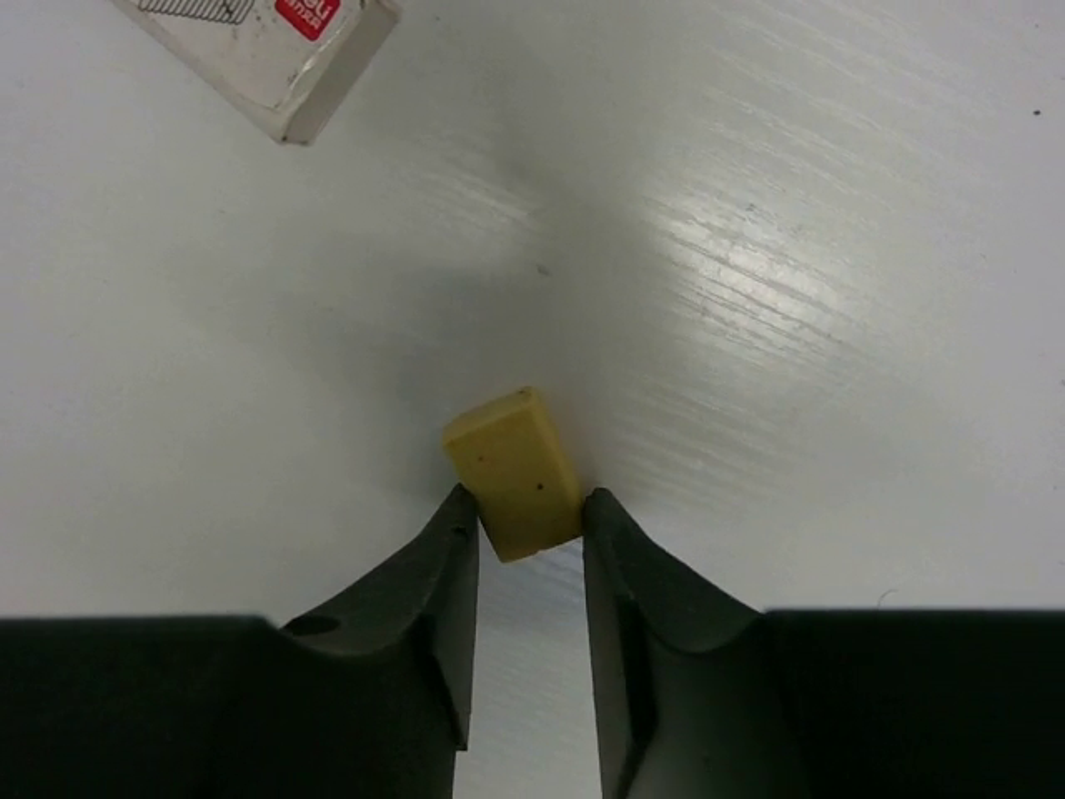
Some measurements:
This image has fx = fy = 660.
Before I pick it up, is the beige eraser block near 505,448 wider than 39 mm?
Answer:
no
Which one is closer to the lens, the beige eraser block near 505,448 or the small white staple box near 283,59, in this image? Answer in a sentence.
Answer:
In the depth comparison of the beige eraser block near 505,448 and the small white staple box near 283,59, the closer one is the small white staple box.
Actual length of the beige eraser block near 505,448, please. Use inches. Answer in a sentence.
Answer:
Tip to tip, the beige eraser block near 505,448 measures about 1.3 in.
